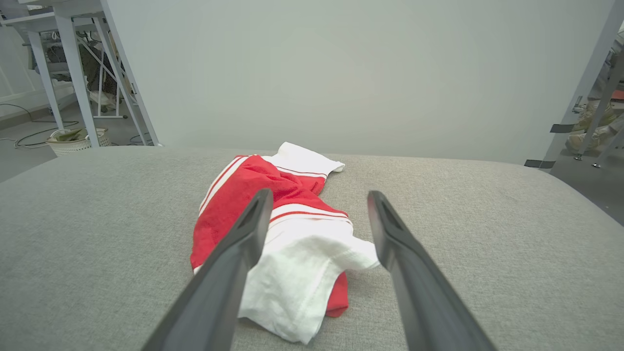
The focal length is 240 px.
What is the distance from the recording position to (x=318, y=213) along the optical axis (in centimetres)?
21.8

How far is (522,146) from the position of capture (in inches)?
22.24

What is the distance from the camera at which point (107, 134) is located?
1375 mm

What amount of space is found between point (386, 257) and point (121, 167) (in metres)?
0.52

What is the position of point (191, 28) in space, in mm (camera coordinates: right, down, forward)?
(-319, -389, 623)

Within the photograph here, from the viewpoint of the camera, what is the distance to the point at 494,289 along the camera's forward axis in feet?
0.69

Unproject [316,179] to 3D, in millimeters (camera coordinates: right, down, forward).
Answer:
(7, 7, 350)

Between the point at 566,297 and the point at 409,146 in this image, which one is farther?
the point at 409,146

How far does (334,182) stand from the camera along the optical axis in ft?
1.21

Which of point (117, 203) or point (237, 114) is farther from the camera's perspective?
point (237, 114)

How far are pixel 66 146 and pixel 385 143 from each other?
164.3 cm

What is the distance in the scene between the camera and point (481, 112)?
1.809ft

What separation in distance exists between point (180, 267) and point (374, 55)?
0.56 meters

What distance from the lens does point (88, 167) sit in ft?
1.47

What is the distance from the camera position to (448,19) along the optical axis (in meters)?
0.48

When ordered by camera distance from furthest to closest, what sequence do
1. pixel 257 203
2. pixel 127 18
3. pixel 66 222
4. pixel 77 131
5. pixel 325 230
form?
pixel 77 131 > pixel 127 18 > pixel 66 222 > pixel 325 230 > pixel 257 203

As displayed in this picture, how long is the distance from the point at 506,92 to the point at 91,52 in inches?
109.88

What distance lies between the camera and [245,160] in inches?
10.90

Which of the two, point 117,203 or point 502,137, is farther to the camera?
point 502,137

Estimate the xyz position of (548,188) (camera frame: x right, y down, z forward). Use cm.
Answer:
(37.0, 2.2, 35.9)

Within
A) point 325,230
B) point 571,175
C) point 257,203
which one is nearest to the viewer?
point 257,203

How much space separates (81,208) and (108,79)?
2483mm

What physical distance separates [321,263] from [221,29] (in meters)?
0.65
